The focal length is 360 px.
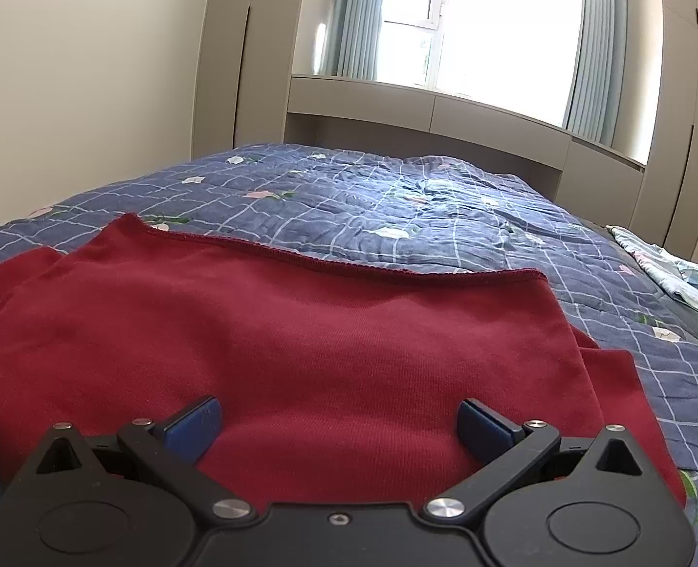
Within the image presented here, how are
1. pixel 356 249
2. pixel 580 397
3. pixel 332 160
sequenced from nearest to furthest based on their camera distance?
pixel 580 397 → pixel 356 249 → pixel 332 160

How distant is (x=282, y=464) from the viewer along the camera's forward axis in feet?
0.421

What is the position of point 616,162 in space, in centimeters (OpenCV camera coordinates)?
(134.6, -64.6, 140.6)

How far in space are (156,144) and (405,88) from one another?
4.019ft

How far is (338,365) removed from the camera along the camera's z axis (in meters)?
0.176

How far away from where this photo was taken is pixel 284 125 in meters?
1.704

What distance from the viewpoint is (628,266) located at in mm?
498

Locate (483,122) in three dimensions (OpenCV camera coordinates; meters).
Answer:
(0.628, -0.766, 1.518)

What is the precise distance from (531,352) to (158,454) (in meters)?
0.206

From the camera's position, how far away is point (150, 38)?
1.205m

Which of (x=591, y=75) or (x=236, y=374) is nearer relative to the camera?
(x=236, y=374)

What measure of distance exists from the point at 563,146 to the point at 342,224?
1573 millimetres

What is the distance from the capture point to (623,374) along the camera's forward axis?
0.612 ft

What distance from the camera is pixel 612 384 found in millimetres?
184

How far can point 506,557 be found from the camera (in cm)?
3.9

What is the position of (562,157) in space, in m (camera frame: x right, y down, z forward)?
(1.035, -0.635, 1.484)

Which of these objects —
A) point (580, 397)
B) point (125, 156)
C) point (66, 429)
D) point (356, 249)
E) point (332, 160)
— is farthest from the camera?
point (125, 156)

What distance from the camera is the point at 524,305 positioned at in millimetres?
241

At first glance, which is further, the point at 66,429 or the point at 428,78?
the point at 428,78

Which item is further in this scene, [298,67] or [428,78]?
[428,78]

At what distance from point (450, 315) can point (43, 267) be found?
0.325m

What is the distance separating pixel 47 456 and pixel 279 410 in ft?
0.355

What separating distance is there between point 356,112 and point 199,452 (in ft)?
5.799
